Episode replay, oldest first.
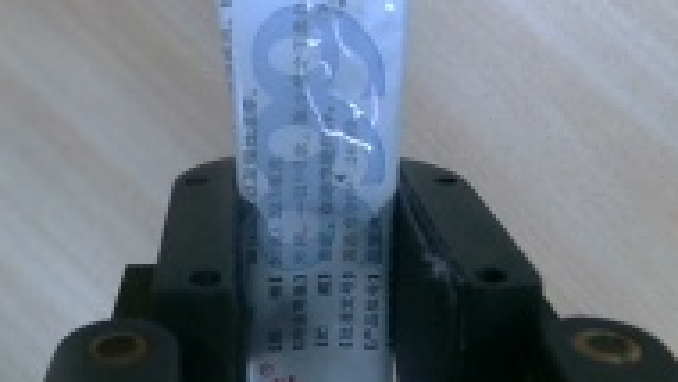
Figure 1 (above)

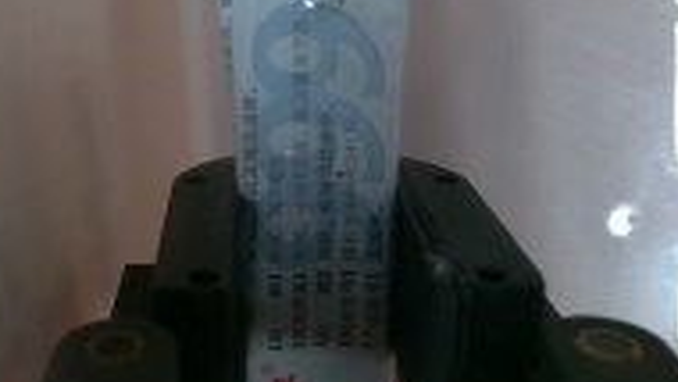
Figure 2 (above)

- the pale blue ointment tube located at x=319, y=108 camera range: 86 mm.
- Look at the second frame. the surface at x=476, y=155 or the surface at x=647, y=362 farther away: The surface at x=476, y=155.
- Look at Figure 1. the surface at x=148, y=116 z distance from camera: 165 mm.
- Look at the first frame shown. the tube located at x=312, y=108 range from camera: 87 mm.
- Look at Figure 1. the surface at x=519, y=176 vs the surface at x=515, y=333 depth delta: 92 mm.
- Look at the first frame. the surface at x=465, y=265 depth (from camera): 81 mm.
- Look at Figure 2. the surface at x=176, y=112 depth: 138 mm.
